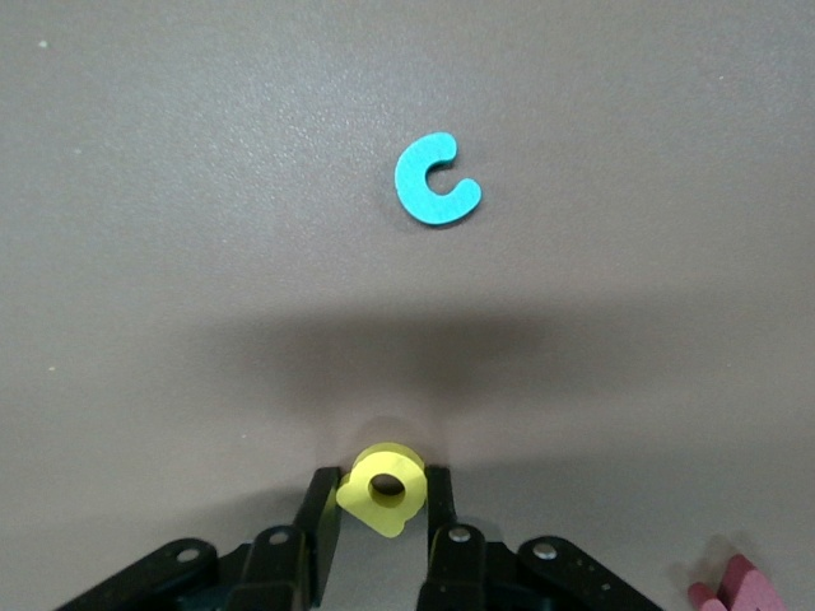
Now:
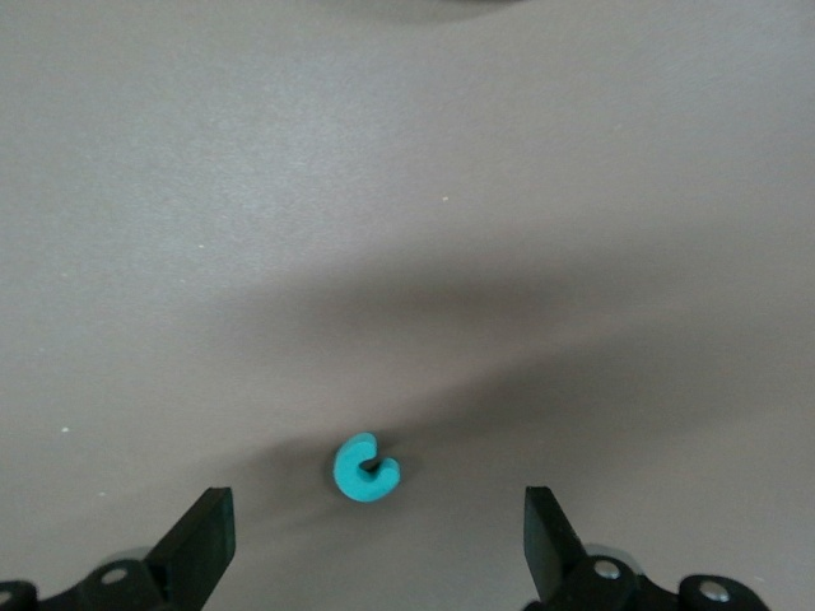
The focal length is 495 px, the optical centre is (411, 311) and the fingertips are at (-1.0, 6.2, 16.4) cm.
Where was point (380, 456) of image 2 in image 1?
[458, 171]
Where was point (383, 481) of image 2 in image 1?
[461, 198]
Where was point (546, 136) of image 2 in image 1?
out of view
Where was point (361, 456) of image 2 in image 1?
[434, 154]
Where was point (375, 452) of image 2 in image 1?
[455, 153]
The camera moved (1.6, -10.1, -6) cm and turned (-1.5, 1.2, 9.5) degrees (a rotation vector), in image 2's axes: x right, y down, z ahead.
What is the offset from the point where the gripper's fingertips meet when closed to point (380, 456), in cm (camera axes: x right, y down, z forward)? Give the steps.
Same point in image 1: (458, 171)
Lens distortion: small
Without the rotation = (458, 171) rotated by (1.5, -1.2, -9.5) degrees = (423, 152)
Parallax in y = 152 - 456 = -304 px
Pixels from centre = 152 - 311 = -159 px
Depth = (focal length * move down - pixels from centre * move ahead) / parallax = (495 * (-10.1) - (-159) * (-6)) / (-304) = (-4999.5 - 954) / (-304) = -5953.5 / (-304) = 19.6 cm
Right of the camera = (x - centre x) * depth / focal length = (380 - 411) * 19.6 / 495 = -1.2 cm
Down from the camera = (y - centre y) * depth / focal length = (456 - 311) * 19.6 / 495 = 5.7 cm
Offset = (right, down, depth) - fingertips = (-1.2, 5.7, 19.6) - (-1.0, 6.2, 16.4) = (-0.2, -0.5, 3.2) cm
If I closed now, would that point be between the fingertips? no
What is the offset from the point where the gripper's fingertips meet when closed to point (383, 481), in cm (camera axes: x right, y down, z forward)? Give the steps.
Same point in image 1: (461, 198)
Lens distortion: small
Without the rotation = (461, 198) rotated by (1.5, -1.2, -9.5) degrees = (430, 179)
Parallax in y = 179 - 481 = -302 px
Pixels from centre = 179 - 311 = -132 px
Depth = (focal length * move down - pixels from centre * move ahead) / parallax = (495 * (-10.1) - (-132) * (-6)) / (-302) = (-4999.5 - 792) / (-302) = -5791.5 / (-302) = 19.2 cm
Right of the camera = (x - centre x) * depth / focal length = (383 - 411) * 19.2 / 495 = -1.1 cm
Down from the camera = (y - centre y) * depth / focal length = (481 - 311) * 19.2 / 495 = 6.6 cm
Offset = (right, down, depth) - fingertips = (-1.1, 6.6, 19.2) - (-1.0, 6.2, 16.4) = (-0.1, 0.4, 2.8) cm
If I closed now, would that point be between the fingertips? no
